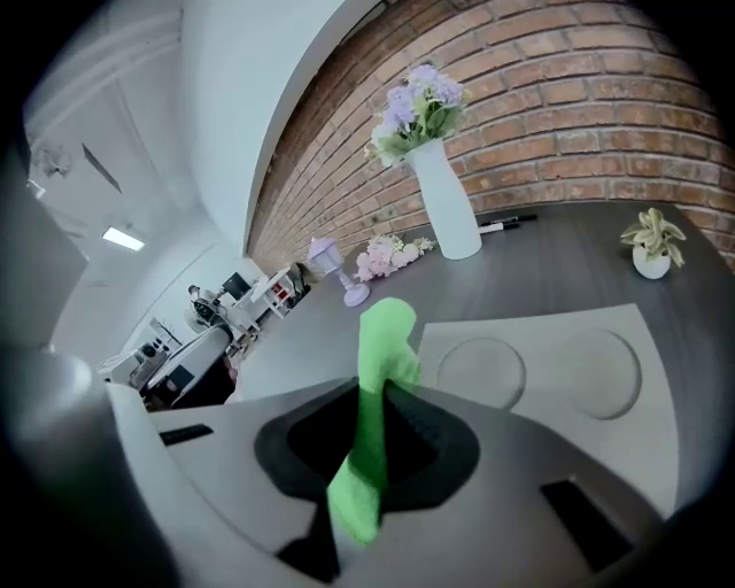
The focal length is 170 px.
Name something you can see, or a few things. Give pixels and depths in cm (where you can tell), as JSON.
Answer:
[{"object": "cloth", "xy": [386, 340], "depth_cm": 10.7}, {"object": "box", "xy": [551, 345]}]

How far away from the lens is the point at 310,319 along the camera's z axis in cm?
51.9

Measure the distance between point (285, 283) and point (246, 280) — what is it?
2.366 metres

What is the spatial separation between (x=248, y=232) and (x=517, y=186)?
2.678 m

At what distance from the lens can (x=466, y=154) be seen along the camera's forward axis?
0.358m

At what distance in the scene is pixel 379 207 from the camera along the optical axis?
0.671 m

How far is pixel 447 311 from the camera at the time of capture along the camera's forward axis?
26.9 centimetres

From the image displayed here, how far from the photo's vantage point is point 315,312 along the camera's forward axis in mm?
539

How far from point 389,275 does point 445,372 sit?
0.341 metres

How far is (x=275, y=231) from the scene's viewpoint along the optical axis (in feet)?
4.999

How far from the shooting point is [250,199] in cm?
107.6

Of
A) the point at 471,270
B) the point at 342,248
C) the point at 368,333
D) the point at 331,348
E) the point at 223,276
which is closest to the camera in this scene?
the point at 368,333

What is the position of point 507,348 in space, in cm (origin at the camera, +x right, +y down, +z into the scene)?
(12.4, 5.0, 13.2)

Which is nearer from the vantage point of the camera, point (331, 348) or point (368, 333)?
point (368, 333)

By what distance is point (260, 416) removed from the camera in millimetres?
45

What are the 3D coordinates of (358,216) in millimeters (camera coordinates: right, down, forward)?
(-60, -368, 779)

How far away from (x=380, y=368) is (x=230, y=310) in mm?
4482

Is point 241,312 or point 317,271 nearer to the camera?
point 317,271
